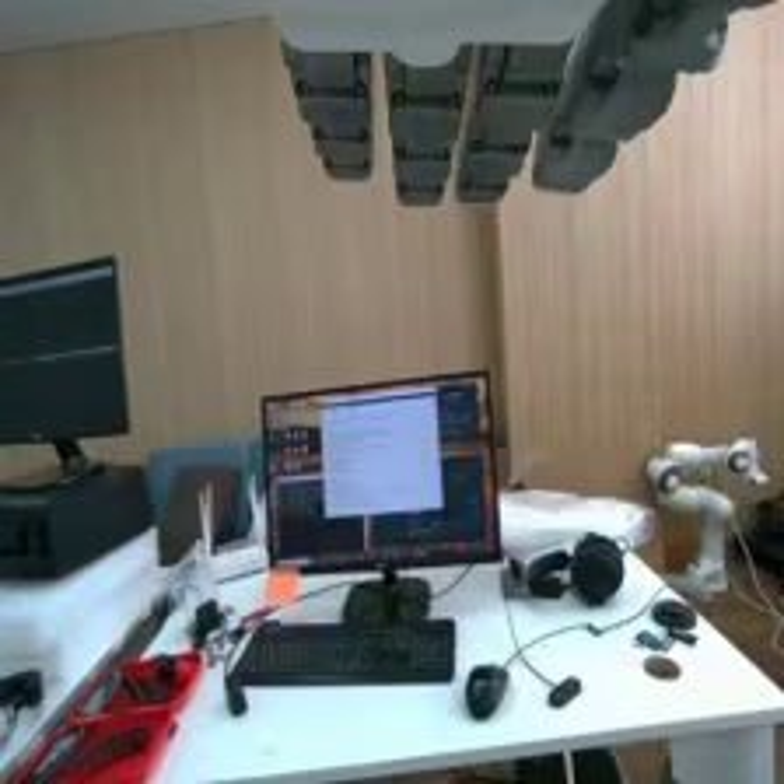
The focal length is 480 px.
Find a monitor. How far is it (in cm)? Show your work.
Position in the image: (383, 474)
Endpoints: (268, 486), (491, 467)
Size in pixels = √((491 - 268)² + (486 - 467)²) = 224 px
Physical size ≈ 52.1 cm
Distance = focal length × physical size / size in pixels = 480 × 52.1 / 224 = 111.6 cm
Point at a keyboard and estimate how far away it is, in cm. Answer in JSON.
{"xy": [348, 652], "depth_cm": 95.4}
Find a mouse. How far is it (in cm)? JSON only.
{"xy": [488, 691], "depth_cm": 78.9}
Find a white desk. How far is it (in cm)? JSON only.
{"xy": [575, 701], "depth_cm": 78.9}
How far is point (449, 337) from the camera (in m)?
2.72
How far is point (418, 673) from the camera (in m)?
0.88
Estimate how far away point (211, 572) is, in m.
1.27
